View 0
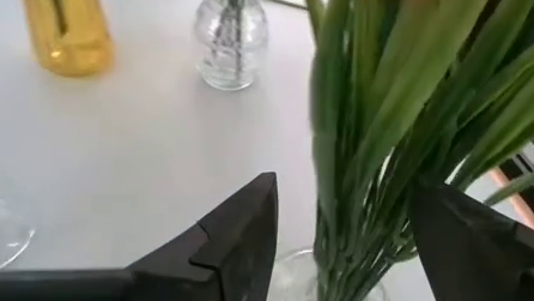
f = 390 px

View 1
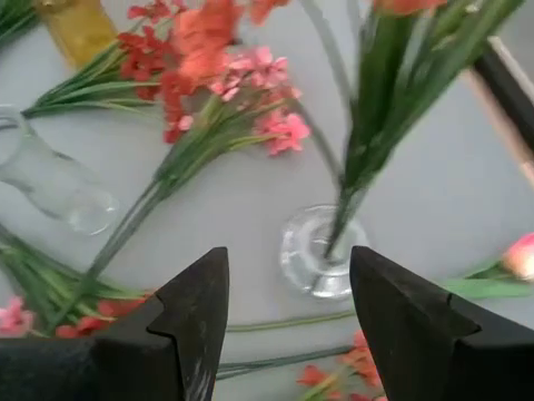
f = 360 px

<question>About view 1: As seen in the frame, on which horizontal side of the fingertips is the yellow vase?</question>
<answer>left</answer>
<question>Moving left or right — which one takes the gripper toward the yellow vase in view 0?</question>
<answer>left</answer>
